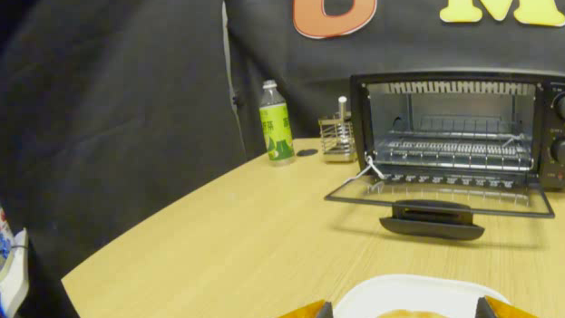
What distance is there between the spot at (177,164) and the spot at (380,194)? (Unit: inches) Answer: 26.8 inches.
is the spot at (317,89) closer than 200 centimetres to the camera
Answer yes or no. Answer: Yes.
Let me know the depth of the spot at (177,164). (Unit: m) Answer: 0.890 metres.
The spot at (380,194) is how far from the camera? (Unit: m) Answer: 0.406 metres.
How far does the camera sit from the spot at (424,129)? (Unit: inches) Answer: 20.8 inches.
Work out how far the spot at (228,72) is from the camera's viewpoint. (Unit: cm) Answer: 100.2 centimetres.
